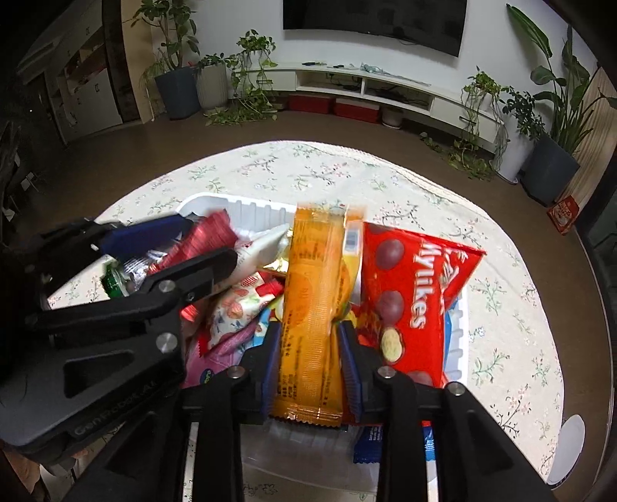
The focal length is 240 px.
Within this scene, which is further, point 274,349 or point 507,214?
point 507,214

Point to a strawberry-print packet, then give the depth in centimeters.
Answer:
[239,309], 13.8 centimeters

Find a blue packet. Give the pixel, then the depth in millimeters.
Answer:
[370,440], 113 millimeters

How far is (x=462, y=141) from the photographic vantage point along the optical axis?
124.2 cm

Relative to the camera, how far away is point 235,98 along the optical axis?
62.49 inches

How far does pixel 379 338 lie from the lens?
0.10 metres

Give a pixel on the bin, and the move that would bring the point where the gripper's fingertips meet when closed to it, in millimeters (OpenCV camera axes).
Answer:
(247,204), offset (-59, -95, 83)

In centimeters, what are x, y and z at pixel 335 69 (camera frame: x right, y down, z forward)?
(18.3, -139.7, 123.5)

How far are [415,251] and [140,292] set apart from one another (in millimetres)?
125

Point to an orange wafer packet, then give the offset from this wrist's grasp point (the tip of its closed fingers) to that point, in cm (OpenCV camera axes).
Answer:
(312, 316), offset (0.1, -1.3, -1.7)

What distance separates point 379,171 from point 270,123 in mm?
1599

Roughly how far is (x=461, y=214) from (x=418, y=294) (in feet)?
0.74

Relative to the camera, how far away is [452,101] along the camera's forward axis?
1.04 m

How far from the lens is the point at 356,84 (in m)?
1.38

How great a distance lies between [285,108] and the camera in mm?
1652

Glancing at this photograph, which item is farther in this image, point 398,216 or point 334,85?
point 334,85

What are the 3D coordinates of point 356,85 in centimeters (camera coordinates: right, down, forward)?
(35.5, -137.8, 139.1)

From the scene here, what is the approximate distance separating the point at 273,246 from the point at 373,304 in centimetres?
8.2

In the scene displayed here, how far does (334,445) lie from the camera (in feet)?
0.41

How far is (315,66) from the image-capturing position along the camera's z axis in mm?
1262

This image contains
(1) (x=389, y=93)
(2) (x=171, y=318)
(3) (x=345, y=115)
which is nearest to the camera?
(2) (x=171, y=318)
